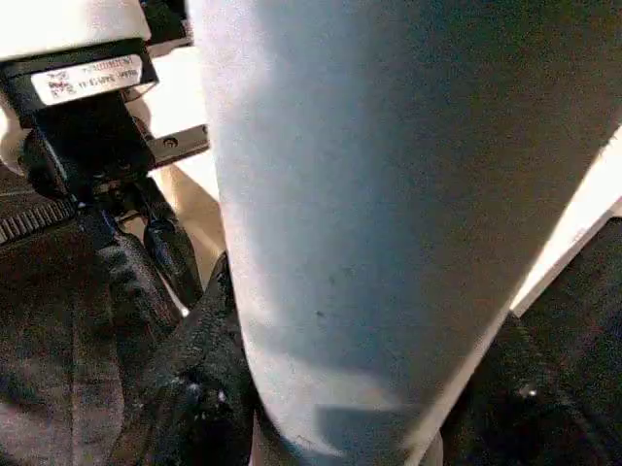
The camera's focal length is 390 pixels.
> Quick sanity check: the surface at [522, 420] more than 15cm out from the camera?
No.
